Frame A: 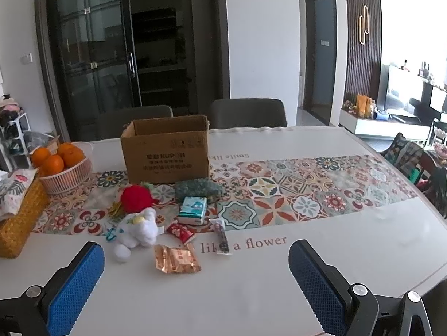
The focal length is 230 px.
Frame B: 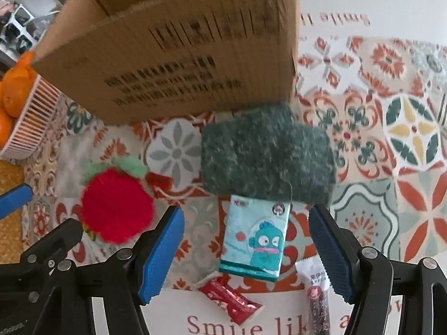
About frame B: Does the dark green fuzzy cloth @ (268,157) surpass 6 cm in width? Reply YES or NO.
YES
